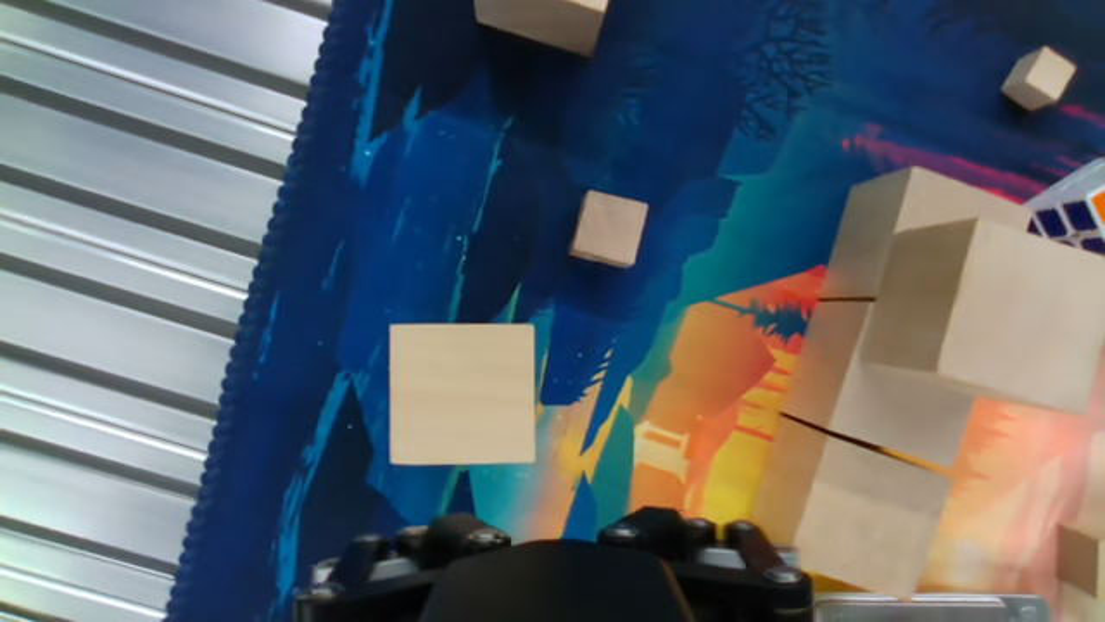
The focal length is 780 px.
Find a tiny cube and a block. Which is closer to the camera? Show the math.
Tiny cube: pixel (612, 215), depth ≈ 36.2 cm
Block: pixel (461, 363), depth ≈ 32.8 cm
Comparison: 32.8 < 36.2
Closer to the camera: block
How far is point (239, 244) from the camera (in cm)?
37.9
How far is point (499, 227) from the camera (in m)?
0.388
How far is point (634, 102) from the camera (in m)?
0.391
